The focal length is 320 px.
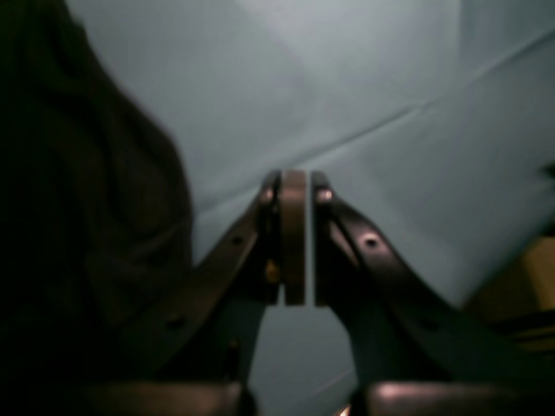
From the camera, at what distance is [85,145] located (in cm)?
29.2

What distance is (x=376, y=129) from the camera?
33.1 centimetres

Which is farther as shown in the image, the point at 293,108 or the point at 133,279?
the point at 293,108

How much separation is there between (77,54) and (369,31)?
34.6 cm

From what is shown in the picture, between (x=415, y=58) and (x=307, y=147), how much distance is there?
0.705 feet

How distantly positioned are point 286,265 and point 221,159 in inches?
8.64

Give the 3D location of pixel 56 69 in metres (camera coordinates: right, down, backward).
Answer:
(-0.219, -0.139, -0.334)

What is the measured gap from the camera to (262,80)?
0.356m

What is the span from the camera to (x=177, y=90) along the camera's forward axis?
0.338 meters

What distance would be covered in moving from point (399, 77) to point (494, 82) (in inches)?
5.12

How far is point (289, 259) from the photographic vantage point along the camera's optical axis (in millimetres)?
95

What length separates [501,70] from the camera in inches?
15.58

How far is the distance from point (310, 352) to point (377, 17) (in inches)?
17.31

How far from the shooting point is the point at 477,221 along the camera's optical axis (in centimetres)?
28.2

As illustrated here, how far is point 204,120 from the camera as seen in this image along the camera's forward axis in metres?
0.321

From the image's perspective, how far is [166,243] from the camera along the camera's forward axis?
249 millimetres

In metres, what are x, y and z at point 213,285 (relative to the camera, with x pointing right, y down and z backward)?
(-0.013, 0.016, -0.067)

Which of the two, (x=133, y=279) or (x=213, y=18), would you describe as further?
(x=213, y=18)

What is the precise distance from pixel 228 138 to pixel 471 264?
249 mm

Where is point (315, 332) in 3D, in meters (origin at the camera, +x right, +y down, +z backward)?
(0.028, 0.090, -0.227)
